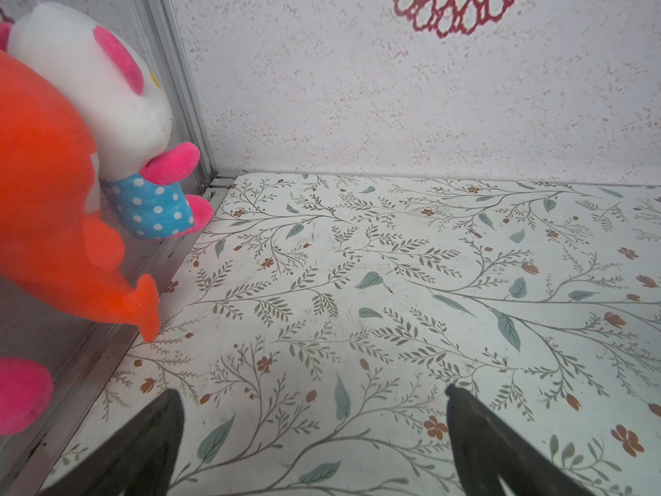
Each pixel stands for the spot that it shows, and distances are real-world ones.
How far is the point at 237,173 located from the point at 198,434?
37.3 centimetres

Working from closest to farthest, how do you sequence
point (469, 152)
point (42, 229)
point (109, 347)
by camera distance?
point (42, 229)
point (109, 347)
point (469, 152)

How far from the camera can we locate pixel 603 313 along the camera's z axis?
0.258 metres

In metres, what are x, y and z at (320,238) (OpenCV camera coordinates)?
(-0.014, -0.012, 0.340)

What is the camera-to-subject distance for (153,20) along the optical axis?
0.352 m

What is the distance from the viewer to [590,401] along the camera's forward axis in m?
0.209

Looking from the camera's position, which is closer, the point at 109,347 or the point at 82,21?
the point at 82,21

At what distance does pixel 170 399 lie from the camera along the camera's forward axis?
8.4 centimetres

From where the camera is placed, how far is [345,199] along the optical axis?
396 millimetres

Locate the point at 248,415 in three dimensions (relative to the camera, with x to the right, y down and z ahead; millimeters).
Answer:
(-62, 117, 208)

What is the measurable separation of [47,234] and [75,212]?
0.019m

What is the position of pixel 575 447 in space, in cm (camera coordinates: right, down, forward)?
(16.3, 12.3, 19.1)

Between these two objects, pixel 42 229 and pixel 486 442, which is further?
pixel 42 229

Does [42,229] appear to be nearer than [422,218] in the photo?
Yes

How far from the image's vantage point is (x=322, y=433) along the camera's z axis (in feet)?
0.653

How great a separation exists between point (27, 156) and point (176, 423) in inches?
6.47

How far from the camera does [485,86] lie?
15.10 inches

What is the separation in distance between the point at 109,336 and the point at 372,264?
0.858 ft

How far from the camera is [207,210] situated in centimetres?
32.2

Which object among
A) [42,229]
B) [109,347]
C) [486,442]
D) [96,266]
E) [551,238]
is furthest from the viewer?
[551,238]

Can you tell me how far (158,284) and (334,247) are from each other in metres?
0.196

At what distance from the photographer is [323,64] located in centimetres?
38.6

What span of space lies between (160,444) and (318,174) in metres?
0.447
